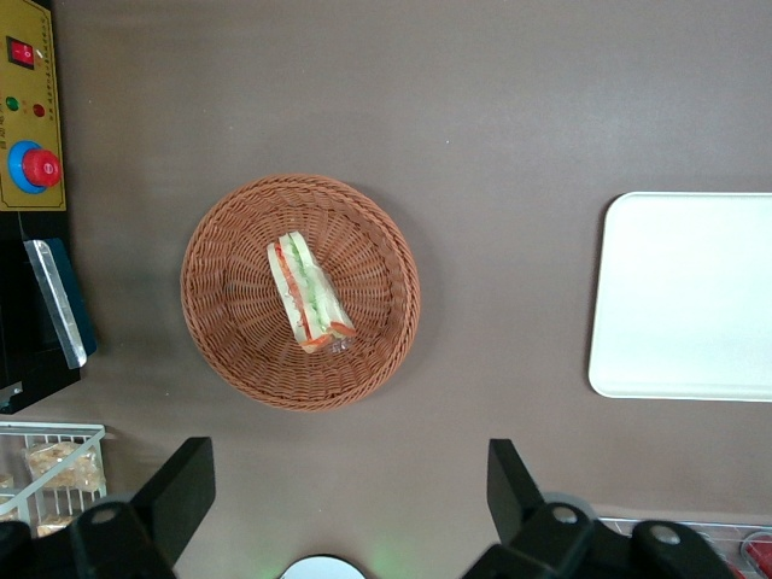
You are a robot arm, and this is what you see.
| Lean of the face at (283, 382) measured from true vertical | 42 degrees |
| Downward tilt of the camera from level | 77 degrees |
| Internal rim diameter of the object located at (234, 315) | 10.7 in |
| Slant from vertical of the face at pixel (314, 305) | 47 degrees |
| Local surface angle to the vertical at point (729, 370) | 89 degrees |
